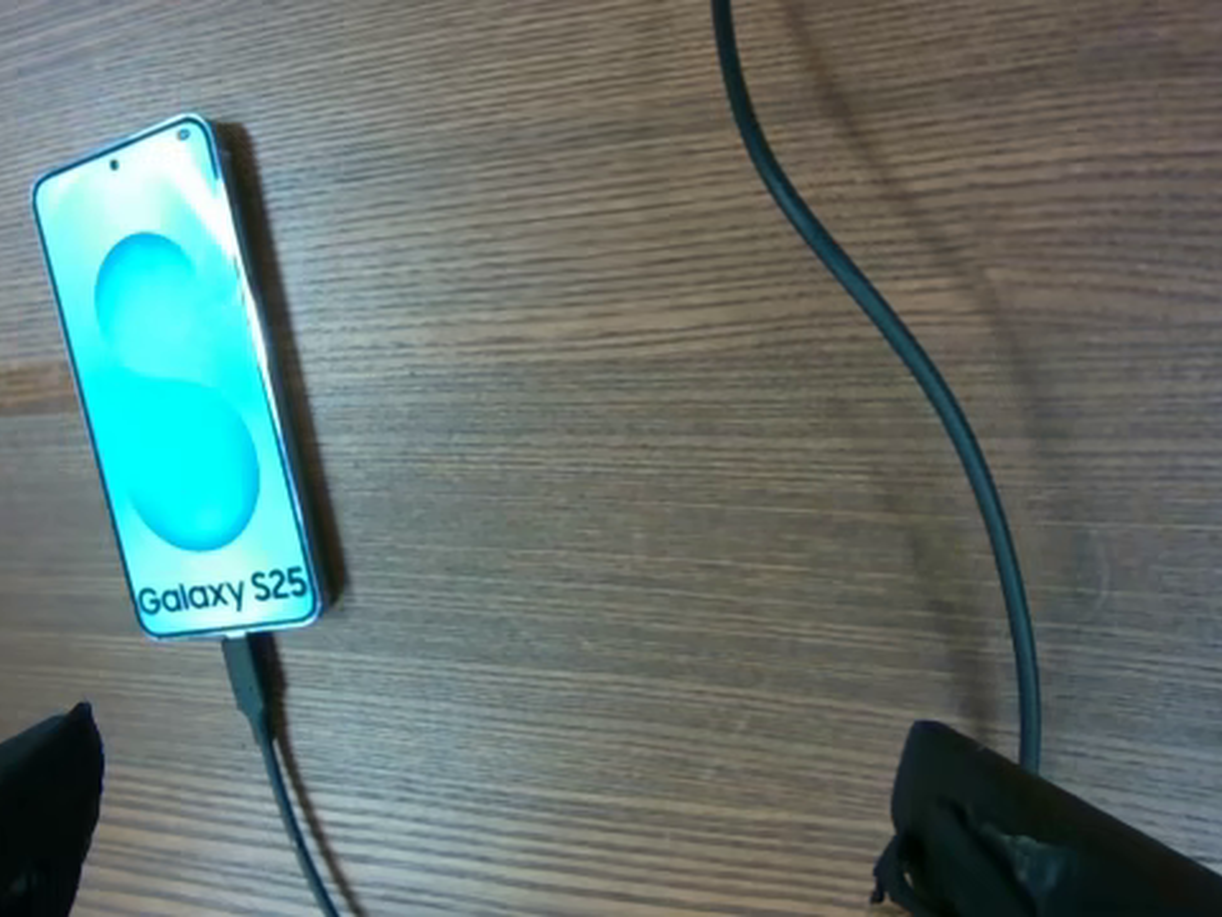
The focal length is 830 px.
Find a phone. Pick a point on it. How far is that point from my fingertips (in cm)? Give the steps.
Where the fingertips would meet: pixel (496, 759), depth ≈ 9.5 cm
Phone: pixel (146, 253), depth ≈ 23.7 cm
Forward = object depth - fingertip depth = 23.7 - 9.5 = 14.2 cm
Right of the fingertips ≈ -10.1 cm
Down from the fingertips ≈ -9.3 cm
Total distance = √(forward² + right² + down²) = √(14.2² + (-10.1)² + (-9.3)²) = 19.8 cm
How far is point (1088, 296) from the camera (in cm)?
17.4
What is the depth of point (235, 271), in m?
0.229
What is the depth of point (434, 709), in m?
0.237
